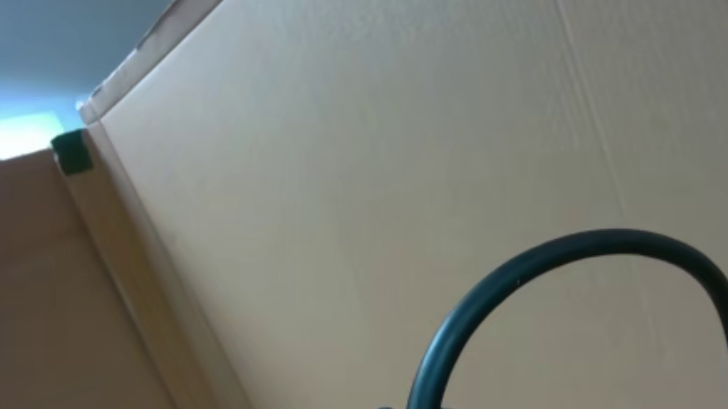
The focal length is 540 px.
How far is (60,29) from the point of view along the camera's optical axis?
7.510 ft

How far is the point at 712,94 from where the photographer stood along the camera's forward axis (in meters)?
0.299

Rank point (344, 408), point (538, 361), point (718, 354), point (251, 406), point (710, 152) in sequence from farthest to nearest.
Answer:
point (251, 406) → point (344, 408) → point (538, 361) → point (718, 354) → point (710, 152)

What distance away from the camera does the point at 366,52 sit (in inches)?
18.84

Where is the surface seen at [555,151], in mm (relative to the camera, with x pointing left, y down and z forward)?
(-139, -39, 382)

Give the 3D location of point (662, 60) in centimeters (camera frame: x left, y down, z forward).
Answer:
(-17.9, -8.7, 31.2)

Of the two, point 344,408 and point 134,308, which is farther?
point 134,308

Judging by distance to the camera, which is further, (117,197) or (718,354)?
(117,197)

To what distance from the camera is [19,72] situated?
217.4 cm

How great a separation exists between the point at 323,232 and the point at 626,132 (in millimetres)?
358

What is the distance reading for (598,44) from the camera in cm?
33.6

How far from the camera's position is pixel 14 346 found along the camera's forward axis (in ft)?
2.605

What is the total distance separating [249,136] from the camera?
648 mm

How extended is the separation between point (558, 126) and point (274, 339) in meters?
0.555

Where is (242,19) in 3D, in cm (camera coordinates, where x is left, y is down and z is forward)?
(12.1, -18.9, 58.0)

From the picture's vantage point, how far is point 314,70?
53.2 cm

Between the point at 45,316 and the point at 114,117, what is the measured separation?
0.311m

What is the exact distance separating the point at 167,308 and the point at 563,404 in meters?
0.681

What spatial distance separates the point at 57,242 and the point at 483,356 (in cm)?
67.5

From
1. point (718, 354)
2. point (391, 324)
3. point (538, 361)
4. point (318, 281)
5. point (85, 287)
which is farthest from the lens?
point (85, 287)

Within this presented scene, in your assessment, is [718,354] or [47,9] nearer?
[718,354]

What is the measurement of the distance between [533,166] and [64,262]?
74.3 cm

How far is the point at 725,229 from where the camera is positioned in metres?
0.316
